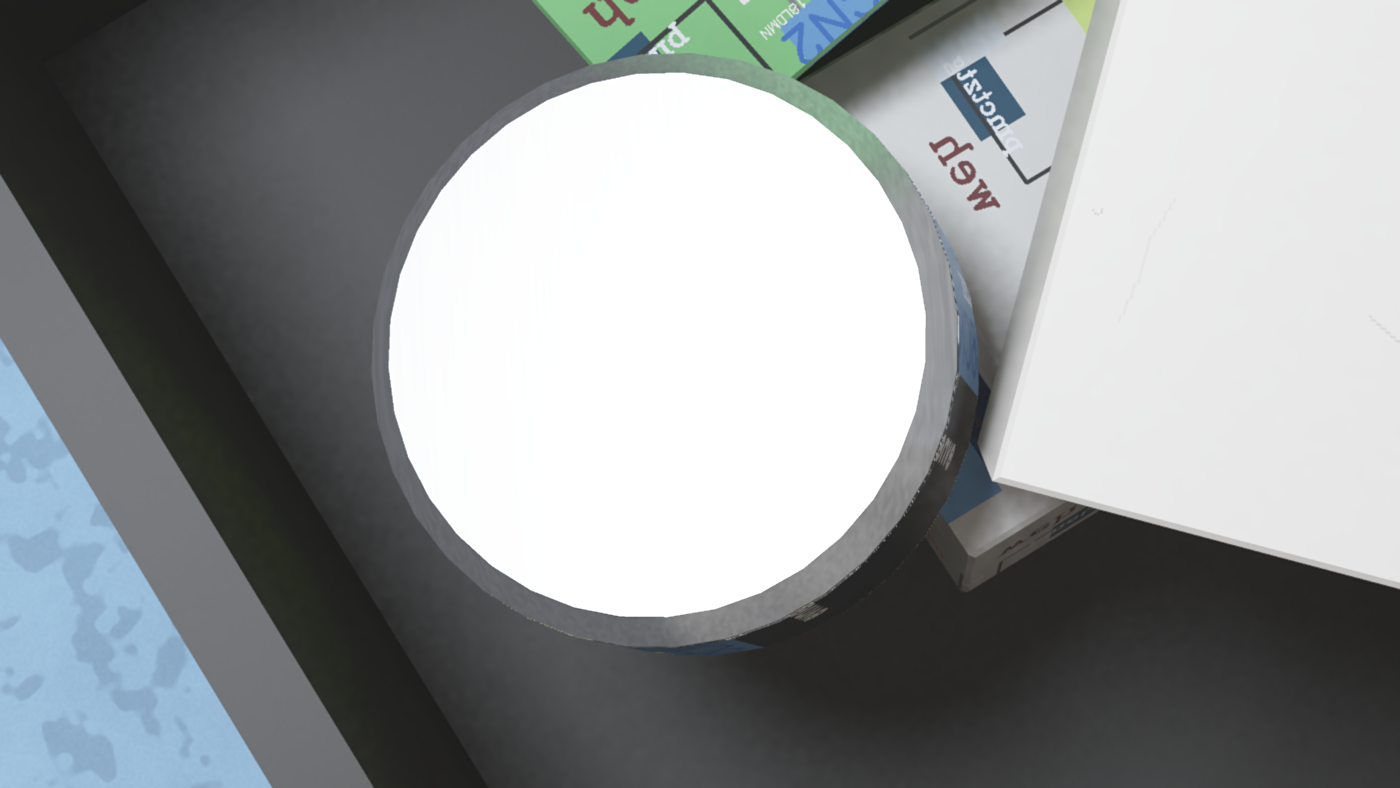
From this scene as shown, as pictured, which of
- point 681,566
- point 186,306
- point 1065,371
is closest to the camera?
point 1065,371

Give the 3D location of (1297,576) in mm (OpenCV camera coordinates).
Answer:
(116, 36, 527)

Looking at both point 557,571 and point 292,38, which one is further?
point 292,38

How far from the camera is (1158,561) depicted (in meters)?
0.53

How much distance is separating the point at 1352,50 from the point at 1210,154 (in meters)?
0.02

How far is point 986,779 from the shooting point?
52.3cm

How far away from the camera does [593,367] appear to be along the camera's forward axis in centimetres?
38.0

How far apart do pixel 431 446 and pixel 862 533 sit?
63 millimetres

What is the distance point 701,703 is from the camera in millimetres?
524

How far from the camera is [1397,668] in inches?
20.67

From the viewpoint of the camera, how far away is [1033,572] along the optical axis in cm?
52.7

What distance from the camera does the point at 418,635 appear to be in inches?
20.71

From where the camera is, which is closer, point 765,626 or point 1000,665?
point 765,626

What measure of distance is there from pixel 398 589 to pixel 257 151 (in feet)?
0.30

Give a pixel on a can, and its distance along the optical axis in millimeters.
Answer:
(675, 357), 378 millimeters

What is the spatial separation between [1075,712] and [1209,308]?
20.0 cm

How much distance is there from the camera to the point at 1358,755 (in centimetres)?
52.3

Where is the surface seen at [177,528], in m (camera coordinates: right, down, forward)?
(-0.070, 0.018, 0.361)
